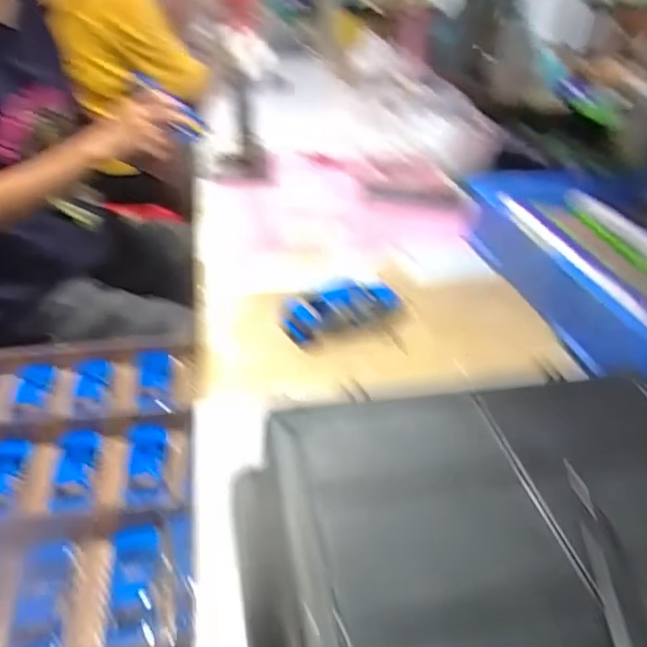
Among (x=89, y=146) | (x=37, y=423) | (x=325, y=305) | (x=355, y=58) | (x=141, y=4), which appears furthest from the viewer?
(x=355, y=58)

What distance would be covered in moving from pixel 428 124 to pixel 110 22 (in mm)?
791

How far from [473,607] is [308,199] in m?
0.697

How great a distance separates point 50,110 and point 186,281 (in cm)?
39.7

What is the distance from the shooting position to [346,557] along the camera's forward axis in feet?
0.830

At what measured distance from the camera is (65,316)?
89.6cm

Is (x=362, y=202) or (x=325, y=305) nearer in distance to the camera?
(x=325, y=305)

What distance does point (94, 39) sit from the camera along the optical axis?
3.940ft

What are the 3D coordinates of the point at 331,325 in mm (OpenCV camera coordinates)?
(8, 1, 553)

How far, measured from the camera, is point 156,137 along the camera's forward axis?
800 mm

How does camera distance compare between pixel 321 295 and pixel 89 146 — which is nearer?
pixel 321 295

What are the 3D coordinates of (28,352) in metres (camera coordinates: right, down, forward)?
(-0.439, 0.043, 0.812)

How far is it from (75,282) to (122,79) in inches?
24.92

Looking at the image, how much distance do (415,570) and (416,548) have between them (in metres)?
0.011

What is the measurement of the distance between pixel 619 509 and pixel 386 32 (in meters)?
1.460

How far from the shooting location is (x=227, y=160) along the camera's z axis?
3.076 ft

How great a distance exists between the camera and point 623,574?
10.02 inches

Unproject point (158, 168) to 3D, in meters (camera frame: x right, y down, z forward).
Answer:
(-0.422, -0.399, 1.374)

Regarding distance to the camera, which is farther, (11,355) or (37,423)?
(11,355)

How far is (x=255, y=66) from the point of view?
84.1cm

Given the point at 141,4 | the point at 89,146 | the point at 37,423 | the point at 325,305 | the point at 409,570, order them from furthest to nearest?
the point at 141,4 > the point at 89,146 > the point at 37,423 > the point at 325,305 > the point at 409,570

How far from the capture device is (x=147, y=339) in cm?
84.5

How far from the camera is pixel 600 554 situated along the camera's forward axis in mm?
260
